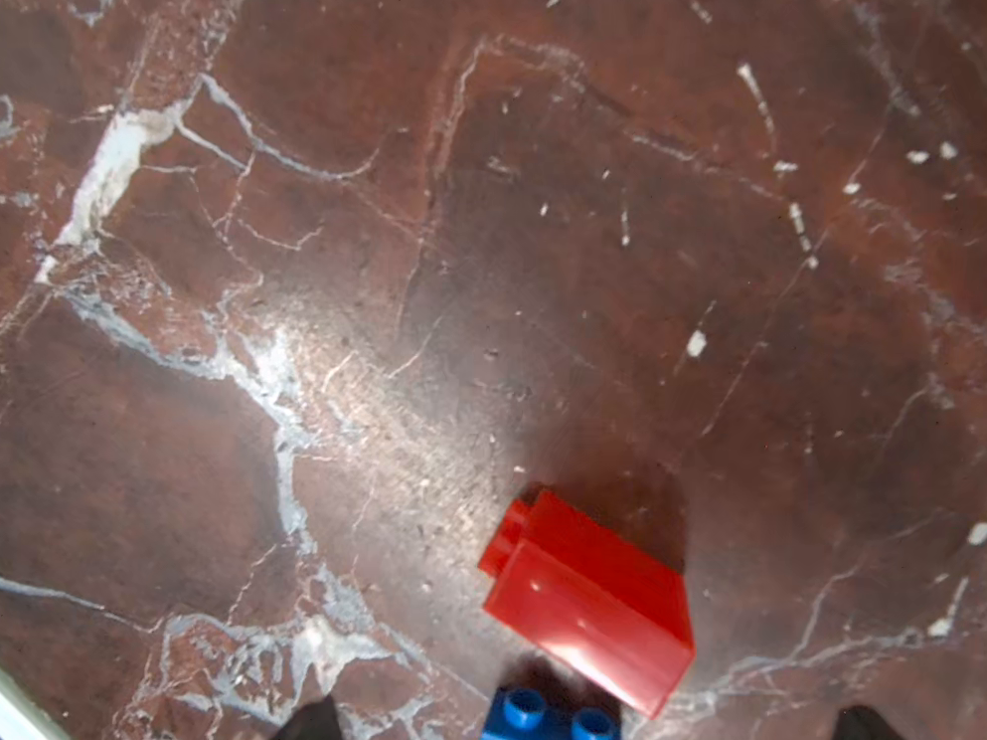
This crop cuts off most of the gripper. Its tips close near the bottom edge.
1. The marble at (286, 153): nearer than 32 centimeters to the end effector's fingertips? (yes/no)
yes
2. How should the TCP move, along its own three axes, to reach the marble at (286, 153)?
6.8 centimeters to the left / 5.6 centimeters up / 9.2 centimeters forward
